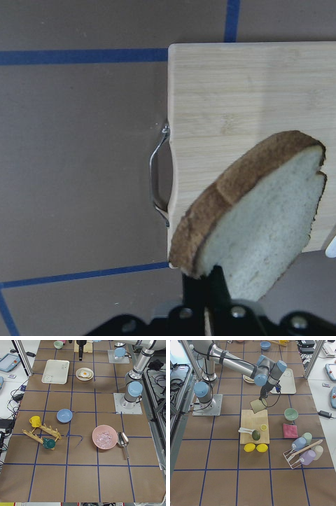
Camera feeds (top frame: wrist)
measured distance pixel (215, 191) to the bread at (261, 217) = 3.2 centimetres
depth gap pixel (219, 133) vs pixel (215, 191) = 11.9 centimetres
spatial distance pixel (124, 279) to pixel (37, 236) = 11.4 centimetres
